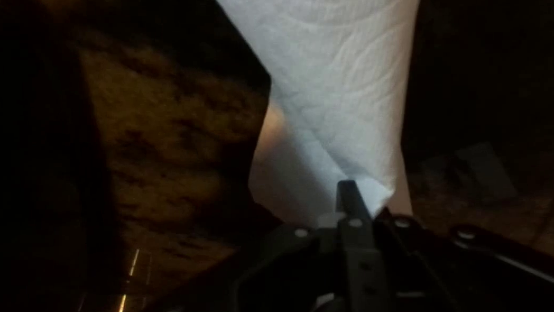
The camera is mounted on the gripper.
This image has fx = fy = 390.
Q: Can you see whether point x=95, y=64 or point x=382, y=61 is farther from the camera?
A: Of point x=95, y=64 and point x=382, y=61, the one sitting further away is point x=95, y=64.
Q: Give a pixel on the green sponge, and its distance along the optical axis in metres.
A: No green sponge in view, so I can't say.
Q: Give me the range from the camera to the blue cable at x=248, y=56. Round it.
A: This image doesn't seem to have a blue cable in it.
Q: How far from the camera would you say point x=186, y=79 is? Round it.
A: From the viewpoint of this photo, point x=186, y=79 is 0.20 metres away.
